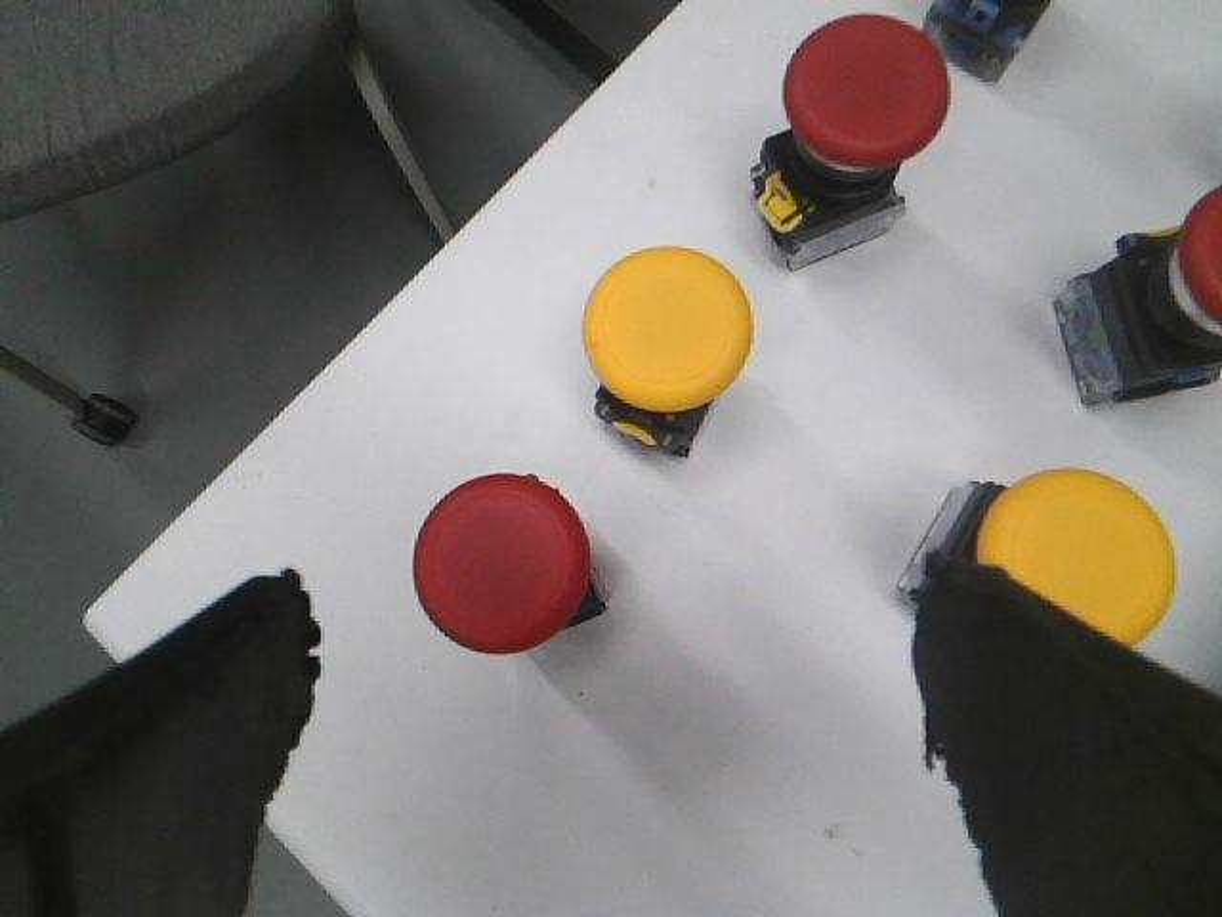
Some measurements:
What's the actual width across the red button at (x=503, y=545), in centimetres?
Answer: roughly 3.7cm
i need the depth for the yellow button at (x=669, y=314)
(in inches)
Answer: roughly 8.1in
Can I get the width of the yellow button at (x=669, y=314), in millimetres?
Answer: roughly 37mm
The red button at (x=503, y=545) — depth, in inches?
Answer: roughly 7.8in
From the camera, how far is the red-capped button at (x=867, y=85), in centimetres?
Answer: roughly 21.6cm
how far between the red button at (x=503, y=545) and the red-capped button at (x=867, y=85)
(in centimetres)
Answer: roughly 13.3cm
